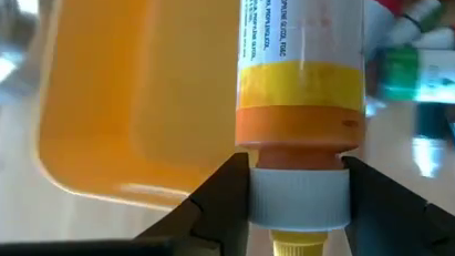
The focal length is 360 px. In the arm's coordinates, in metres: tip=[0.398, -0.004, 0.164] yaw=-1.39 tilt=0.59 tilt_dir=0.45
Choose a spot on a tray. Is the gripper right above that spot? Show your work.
Tray: pixel (105, 133)
Spot straight below the gripper: (306, 175)
Error right in the image ≈ -0.162 m
Error up in the image ≈ 0.039 m
Image right, in the arm's axes = (cos(yaw), sin(yaw)) = (cos(-1.39), sin(-1.39)) = (0.180, -0.984)
Image up, in the arm's axes = (-sin(yaw), cos(yaw)) = (0.984, 0.180)
Move = error right × image right + error up × image up = -0.162 × (0.180, -0.984) + 0.039 × (0.984, 0.180) = (0.009, 0.166) m
Goal = tip + move = (0.398, -0.004) + (0.009, 0.166) = (0.407, 0.162) m
Length of the move = √(0.009² + 0.166²) = 0.166 m
Lined up (within 0.02 m)? 0.166 ≥ 0.02, so no
